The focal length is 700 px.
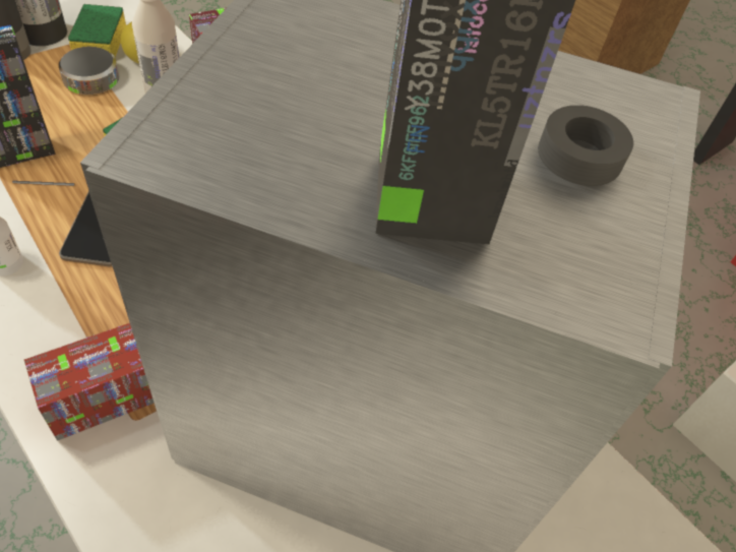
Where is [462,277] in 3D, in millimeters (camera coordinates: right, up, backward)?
(52, -1, -389)

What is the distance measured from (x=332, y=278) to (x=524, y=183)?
13.7 centimetres

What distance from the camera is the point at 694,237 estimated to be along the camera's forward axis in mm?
2009

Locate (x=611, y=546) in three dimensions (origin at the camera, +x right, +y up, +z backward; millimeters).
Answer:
(255, -283, -734)

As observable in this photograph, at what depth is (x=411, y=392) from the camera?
0.47 metres

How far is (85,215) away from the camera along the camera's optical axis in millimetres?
932

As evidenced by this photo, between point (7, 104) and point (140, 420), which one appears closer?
point (140, 420)

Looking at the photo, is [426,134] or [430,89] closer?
[430,89]

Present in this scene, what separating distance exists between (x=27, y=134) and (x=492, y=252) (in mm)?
795

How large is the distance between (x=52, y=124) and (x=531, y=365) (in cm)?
89.7

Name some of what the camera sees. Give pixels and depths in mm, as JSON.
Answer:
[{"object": "can", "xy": [88, 70], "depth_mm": 1073}, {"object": "box", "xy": [2, 100], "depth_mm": 908}, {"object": "bottle", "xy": [154, 35], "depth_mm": 1000}]

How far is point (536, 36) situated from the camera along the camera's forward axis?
0.30 m

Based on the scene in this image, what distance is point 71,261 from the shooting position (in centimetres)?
89.1

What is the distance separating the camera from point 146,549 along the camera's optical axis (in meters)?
0.69

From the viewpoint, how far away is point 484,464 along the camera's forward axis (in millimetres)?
506

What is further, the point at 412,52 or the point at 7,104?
the point at 7,104

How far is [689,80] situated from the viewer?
2488 millimetres

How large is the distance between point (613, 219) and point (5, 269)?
2.420ft
